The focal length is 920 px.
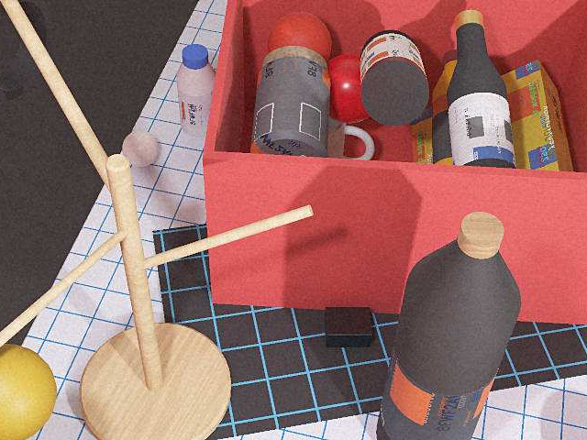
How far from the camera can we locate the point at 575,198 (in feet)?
2.67

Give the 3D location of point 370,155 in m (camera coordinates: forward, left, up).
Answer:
(1.049, -0.088, 0.074)

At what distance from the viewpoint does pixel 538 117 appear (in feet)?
3.18

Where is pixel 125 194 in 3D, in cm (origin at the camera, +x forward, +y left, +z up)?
(66.7, 12.2, 1.8)

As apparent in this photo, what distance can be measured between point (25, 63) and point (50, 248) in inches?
53.72

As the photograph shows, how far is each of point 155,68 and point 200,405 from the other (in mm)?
1770

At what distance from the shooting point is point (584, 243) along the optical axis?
86.2 cm

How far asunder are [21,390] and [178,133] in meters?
0.58

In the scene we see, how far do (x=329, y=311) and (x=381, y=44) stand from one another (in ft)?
0.89

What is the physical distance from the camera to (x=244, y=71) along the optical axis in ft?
3.62

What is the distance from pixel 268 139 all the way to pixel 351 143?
26.2cm

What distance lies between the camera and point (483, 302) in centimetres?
65.9

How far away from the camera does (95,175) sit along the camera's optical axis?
2257 millimetres

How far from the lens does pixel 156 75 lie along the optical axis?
2.50 m

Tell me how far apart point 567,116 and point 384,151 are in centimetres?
21.7

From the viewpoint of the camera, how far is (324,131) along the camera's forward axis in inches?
35.33

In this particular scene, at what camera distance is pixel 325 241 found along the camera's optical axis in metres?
0.88

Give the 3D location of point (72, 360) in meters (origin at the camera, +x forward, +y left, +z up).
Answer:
(0.922, 0.221, -0.141)
